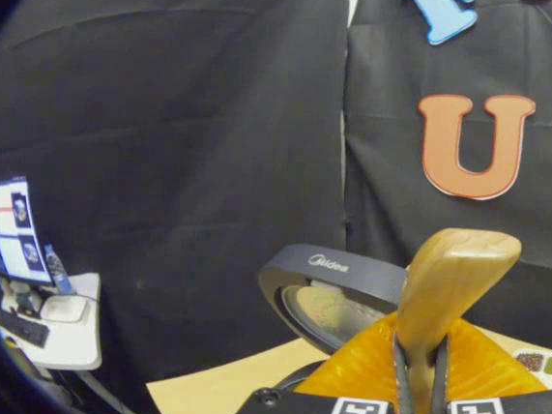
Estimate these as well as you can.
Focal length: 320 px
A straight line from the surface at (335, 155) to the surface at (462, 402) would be 91.3 centimeters long.
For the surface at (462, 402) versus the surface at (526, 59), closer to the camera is the surface at (462, 402).
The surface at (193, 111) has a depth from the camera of 104.8 centimeters.
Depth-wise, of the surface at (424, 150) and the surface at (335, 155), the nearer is the surface at (424, 150).
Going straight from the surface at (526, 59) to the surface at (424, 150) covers 40.0 centimeters.
